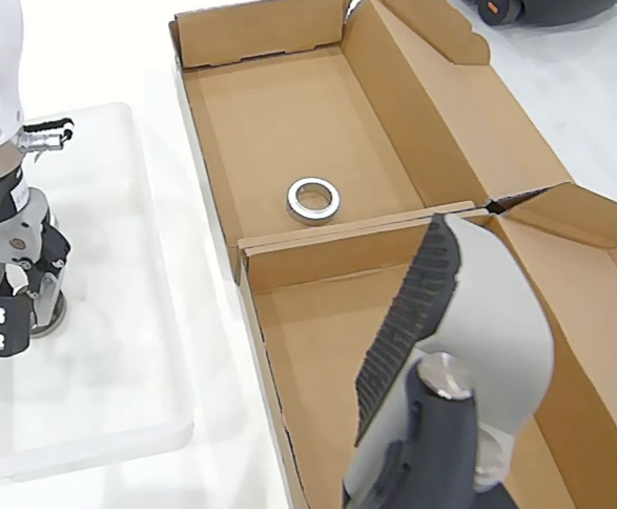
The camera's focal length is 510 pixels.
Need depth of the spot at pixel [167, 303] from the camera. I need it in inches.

18 inches.

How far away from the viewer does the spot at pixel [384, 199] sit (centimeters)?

54 centimeters.

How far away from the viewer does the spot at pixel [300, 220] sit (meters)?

0.50 meters.

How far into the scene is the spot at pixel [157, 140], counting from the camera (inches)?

21 inches.

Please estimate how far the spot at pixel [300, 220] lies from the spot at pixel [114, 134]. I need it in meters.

0.23 meters.

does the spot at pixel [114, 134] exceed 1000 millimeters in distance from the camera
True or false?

False.

